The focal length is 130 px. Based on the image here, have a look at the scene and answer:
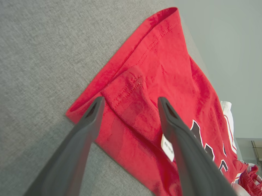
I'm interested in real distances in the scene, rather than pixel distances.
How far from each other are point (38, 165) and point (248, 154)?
10.415 ft

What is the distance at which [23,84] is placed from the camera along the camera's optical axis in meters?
0.085

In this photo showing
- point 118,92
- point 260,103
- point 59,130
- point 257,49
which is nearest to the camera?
point 59,130

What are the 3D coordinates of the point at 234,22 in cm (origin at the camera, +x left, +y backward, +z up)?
(-38.8, -48.6, 28.2)

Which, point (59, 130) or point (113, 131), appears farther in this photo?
point (113, 131)

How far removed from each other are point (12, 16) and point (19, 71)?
0.124ft

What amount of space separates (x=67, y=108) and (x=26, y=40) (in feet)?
0.180

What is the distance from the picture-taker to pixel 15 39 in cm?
8.3

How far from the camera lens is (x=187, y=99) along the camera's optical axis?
20.3 centimetres

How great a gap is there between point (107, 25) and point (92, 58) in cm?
4.1

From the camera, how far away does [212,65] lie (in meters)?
0.623

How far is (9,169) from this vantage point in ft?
0.261

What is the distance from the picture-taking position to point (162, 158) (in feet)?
0.473

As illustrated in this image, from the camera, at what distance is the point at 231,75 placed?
23.97 inches

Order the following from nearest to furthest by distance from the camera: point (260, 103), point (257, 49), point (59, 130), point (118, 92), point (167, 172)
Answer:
point (59, 130), point (118, 92), point (167, 172), point (257, 49), point (260, 103)

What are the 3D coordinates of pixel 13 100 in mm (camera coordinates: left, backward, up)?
(75, -82, -2)

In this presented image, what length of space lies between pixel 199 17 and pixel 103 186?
650 millimetres

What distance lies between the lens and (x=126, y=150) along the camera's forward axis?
0.127 m

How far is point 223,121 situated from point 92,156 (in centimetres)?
25.5

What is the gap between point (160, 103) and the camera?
98 mm

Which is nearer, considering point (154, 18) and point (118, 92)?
point (118, 92)

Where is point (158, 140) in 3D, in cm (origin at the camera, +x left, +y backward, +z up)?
(-2.6, -13.1, -4.1)
